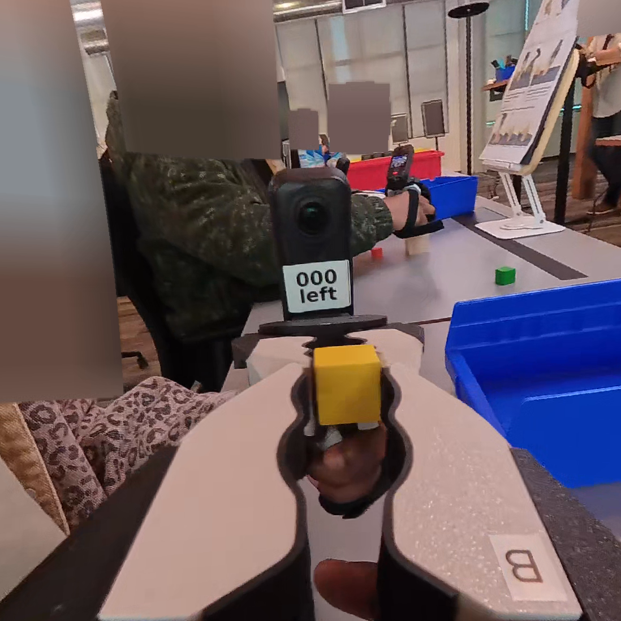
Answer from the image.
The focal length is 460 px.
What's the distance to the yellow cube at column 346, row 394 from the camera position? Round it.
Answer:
0.14 meters
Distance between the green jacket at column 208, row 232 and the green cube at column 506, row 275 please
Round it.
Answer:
0.55 meters
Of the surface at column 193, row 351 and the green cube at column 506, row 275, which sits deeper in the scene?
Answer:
the surface at column 193, row 351
